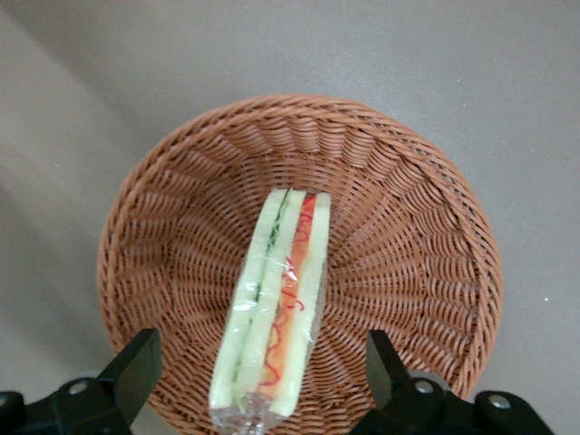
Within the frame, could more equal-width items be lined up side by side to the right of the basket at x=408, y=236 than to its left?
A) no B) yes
A
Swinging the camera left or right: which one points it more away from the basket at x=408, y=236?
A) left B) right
A
